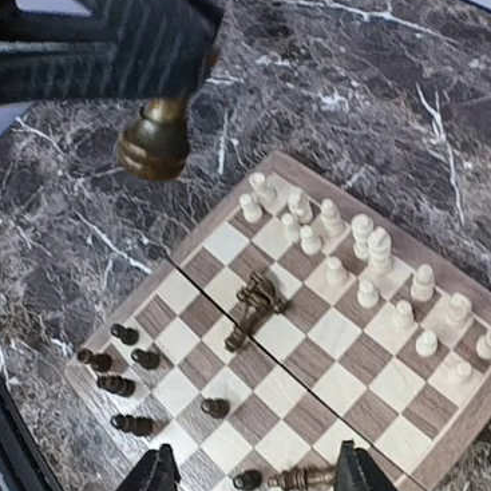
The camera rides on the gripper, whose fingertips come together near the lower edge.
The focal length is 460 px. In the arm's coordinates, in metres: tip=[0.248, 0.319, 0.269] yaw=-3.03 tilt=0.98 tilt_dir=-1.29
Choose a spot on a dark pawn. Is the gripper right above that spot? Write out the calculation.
Dark pawn: at (249, 480)
Going straight down, the gripper lands at: (342, 471)
Gap right in the picture: about -0.061 m
Gap up in the picture: about -0.005 m
Picture right, in the arm's axes = (cos(yaw), sin(yaw)) = (cos(-3.03), sin(-3.03)) = (-0.994, -0.111)
Picture up, in the arm's axes = (-sin(yaw), cos(yaw)) = (0.111, -0.994)
Move = gap right * picture right + gap up * picture up = -0.061 * (-0.994, -0.111) + (-0.005) * (0.111, -0.994) = (0.060, 0.012) m
Goal = tip + move = (0.248, 0.319) + (0.060, 0.012) = (0.308, 0.331) m
Length of the move = sqrt(0.060^2 + 0.012^2) = 0.061 m
Lined up (within 0.02 m)? 0.061 >= 0.02, so no
